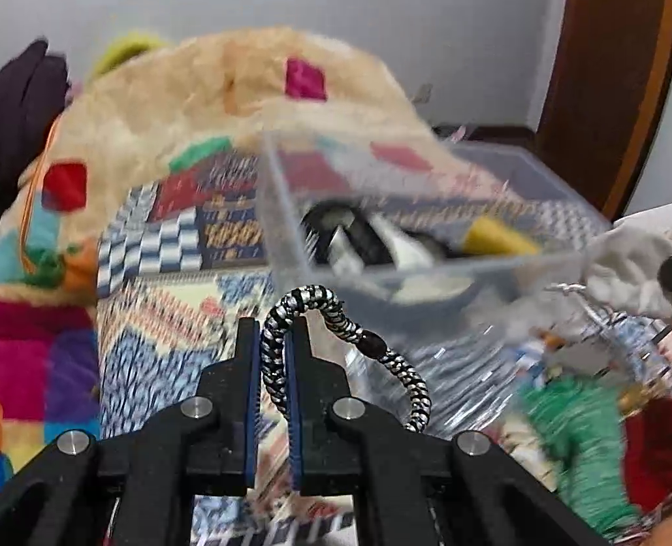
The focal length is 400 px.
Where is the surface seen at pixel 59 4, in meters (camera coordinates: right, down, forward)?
(-0.936, -0.925, 0.908)

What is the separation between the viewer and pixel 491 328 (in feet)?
0.820

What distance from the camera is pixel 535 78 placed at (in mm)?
1971

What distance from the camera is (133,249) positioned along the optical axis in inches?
10.68

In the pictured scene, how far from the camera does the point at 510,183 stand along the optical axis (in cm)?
37.4

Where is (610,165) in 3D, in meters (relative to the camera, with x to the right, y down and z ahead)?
(1.448, -0.490, 1.667)

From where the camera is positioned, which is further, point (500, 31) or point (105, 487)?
point (500, 31)

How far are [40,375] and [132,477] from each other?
1.225ft

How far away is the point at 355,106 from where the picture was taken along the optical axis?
71.1 centimetres

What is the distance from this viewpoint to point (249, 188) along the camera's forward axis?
13.98 inches

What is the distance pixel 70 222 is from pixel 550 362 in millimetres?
577

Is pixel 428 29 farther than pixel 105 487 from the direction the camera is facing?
Yes

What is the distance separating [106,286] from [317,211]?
16.1 centimetres

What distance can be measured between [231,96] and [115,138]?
0.697ft

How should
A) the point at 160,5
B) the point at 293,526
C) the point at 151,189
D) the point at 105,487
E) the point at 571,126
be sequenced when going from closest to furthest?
1. the point at 105,487
2. the point at 293,526
3. the point at 151,189
4. the point at 160,5
5. the point at 571,126

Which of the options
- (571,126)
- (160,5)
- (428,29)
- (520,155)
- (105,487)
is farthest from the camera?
(571,126)

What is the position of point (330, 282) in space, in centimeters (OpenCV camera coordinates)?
(-0.2, 0.4, 16.9)

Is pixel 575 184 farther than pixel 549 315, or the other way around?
pixel 575 184

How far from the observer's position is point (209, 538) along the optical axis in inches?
5.53

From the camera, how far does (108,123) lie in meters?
0.562

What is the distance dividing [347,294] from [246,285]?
0.109m

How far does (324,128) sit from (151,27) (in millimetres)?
1041

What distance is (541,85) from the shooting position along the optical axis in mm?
1981
